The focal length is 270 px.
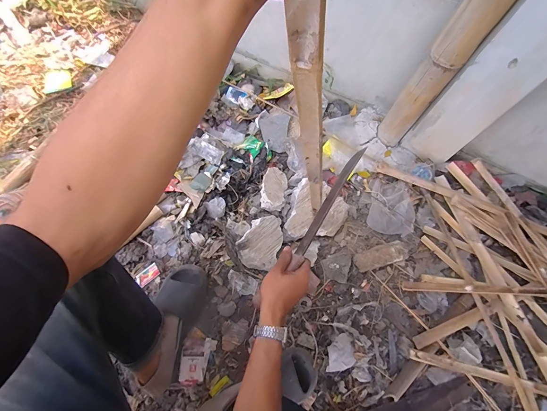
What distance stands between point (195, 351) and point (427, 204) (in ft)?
2.824

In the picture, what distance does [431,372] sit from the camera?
0.738 metres

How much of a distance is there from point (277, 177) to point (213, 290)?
41.2cm

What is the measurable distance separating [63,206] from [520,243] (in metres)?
1.116

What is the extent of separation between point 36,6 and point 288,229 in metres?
1.199

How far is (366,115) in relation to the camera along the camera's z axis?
1033 millimetres

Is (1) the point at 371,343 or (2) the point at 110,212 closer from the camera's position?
(2) the point at 110,212

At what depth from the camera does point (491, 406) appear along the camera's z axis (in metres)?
0.732

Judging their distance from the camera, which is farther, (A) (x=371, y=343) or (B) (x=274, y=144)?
(B) (x=274, y=144)

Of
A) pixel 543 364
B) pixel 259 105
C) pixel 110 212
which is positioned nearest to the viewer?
pixel 110 212

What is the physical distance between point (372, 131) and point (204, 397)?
38.51 inches

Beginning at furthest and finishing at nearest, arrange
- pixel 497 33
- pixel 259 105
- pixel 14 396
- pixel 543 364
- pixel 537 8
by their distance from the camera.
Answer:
pixel 259 105 → pixel 543 364 → pixel 497 33 → pixel 537 8 → pixel 14 396

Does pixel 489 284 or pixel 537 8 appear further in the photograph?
pixel 489 284

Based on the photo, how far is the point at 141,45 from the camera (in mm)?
183

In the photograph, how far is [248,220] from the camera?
2.904 feet

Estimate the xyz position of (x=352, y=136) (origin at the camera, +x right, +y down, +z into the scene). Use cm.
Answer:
(29.0, -25.5, 100.5)

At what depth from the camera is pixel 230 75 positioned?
111.1cm

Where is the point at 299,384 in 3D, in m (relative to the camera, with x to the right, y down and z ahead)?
(0.064, 0.442, 0.678)

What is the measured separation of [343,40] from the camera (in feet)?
2.854

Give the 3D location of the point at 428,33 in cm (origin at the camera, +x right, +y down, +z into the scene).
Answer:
(42.9, -47.7, 75.9)

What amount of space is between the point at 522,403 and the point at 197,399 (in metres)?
0.843

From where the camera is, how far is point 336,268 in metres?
0.829

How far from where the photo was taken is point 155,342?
0.590 m
